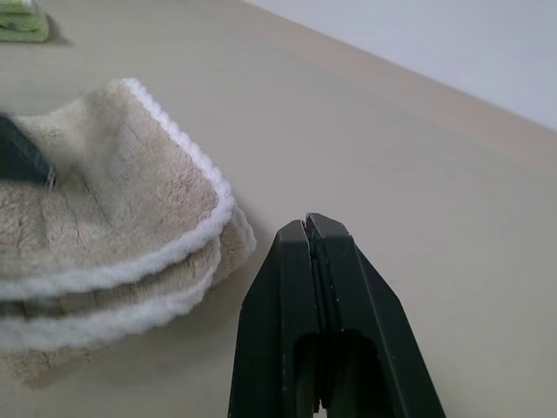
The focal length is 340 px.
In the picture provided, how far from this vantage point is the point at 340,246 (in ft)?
0.243

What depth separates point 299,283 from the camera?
0.215ft

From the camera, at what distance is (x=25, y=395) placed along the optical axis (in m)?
0.120

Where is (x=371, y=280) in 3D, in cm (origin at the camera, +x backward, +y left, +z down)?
(-6.8, -1.9, 1.4)

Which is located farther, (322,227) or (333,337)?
(322,227)

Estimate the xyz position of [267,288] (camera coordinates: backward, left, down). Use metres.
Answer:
(-0.068, 0.001, 0.016)

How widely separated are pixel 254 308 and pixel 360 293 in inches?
0.78

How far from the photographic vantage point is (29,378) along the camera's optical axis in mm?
121

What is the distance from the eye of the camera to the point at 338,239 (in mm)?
76

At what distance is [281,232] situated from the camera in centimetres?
8.0

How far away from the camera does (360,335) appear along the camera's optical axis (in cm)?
5.8

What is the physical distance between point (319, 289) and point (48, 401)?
0.115 metres

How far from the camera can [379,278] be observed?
69 millimetres

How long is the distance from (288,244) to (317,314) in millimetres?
18

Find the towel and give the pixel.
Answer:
(112, 218)

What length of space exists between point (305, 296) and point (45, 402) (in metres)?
0.115
